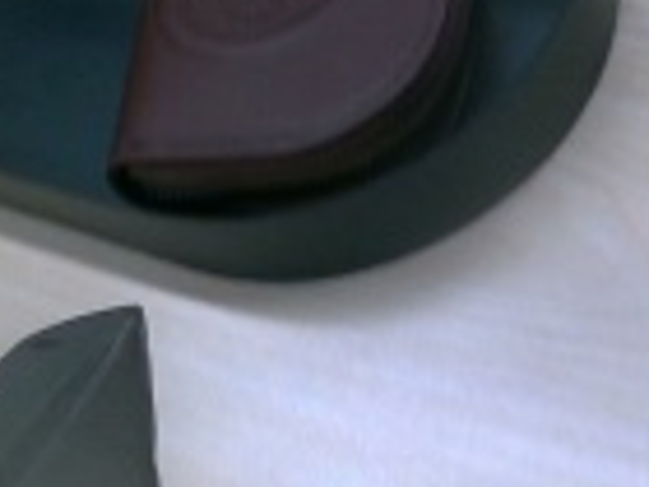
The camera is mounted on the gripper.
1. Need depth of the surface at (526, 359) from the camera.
20.6 cm
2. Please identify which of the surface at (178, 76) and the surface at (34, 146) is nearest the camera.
the surface at (178, 76)
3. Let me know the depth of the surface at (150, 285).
25.3 cm
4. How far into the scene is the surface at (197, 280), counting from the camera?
24.8 cm
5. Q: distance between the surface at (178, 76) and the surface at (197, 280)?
4.8 cm
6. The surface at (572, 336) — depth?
20.5 cm
